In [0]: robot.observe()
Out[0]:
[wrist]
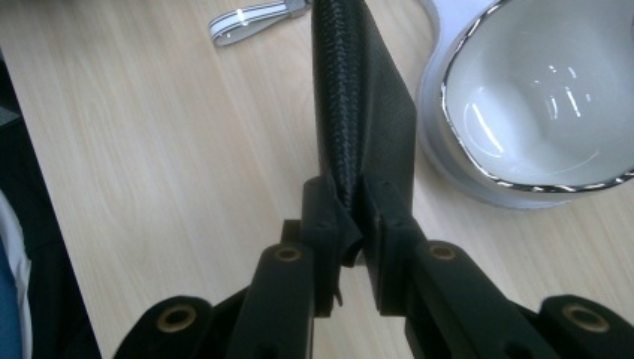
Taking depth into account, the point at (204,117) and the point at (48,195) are 169 mm apart.
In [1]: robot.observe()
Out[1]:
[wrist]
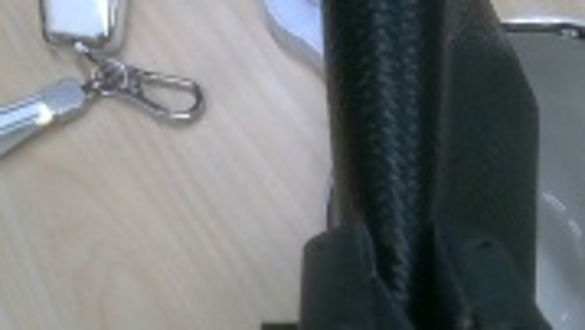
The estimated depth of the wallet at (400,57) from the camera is 119 mm.
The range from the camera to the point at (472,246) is 100 mm.
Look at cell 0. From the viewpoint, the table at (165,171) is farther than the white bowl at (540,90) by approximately 40 mm.
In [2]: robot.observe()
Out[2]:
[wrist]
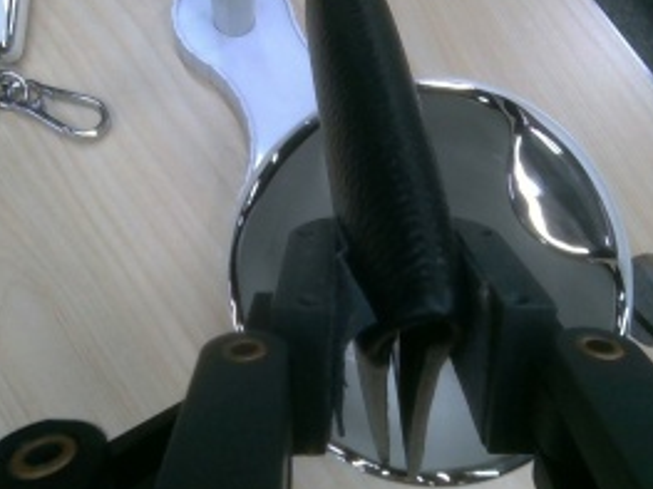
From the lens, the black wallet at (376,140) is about 94 mm away.
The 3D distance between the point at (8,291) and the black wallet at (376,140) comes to 201 mm.
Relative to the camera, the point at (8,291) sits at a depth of 230 mm.
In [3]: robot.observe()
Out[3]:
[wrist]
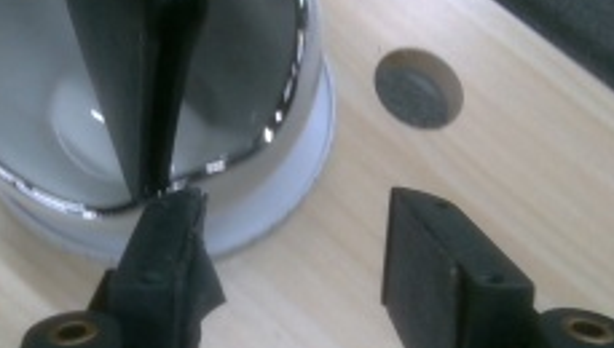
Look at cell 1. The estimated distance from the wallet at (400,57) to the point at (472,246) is 36 mm.
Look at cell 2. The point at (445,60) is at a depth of 278 mm.
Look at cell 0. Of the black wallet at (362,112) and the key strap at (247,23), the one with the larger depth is the key strap.
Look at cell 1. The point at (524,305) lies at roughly 82 mm from the camera.
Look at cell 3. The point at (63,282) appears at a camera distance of 221 mm.
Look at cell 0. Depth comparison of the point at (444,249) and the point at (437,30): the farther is the point at (437,30).
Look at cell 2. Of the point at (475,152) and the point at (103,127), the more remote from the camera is the point at (103,127).
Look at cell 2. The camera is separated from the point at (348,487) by 229 mm.
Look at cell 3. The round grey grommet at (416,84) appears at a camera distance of 329 mm.
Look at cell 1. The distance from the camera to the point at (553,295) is 272 mm.
